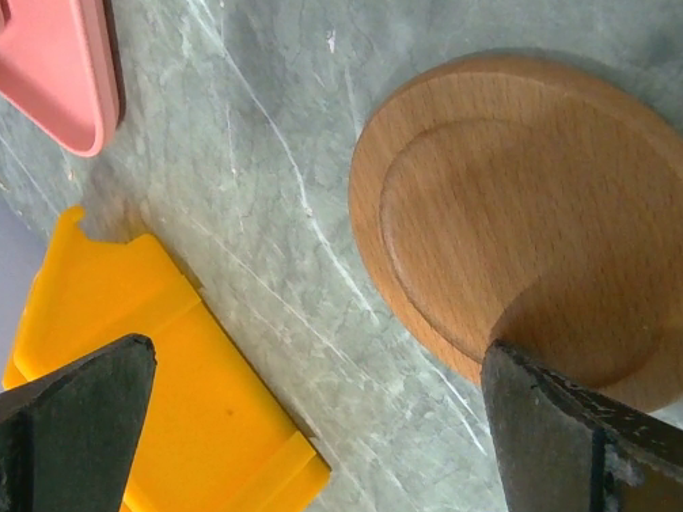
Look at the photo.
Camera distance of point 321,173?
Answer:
6.6 inches
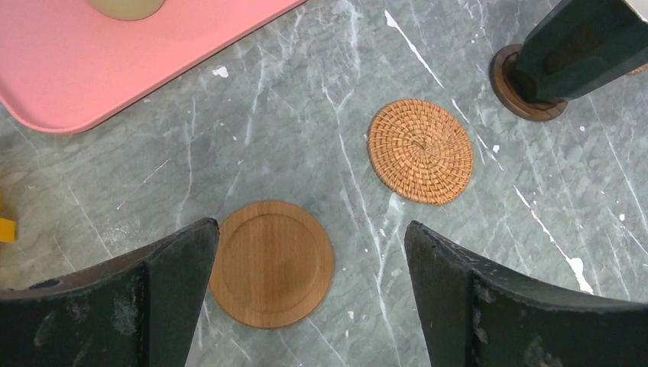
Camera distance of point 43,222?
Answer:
8.7 inches
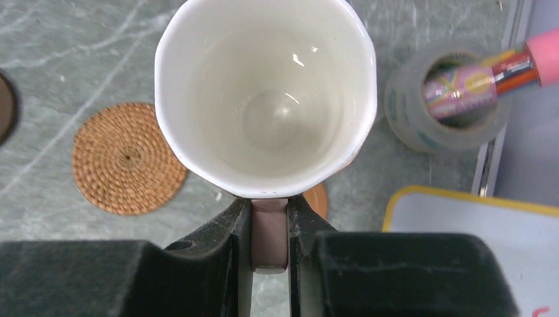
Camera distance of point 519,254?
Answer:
7.7 inches
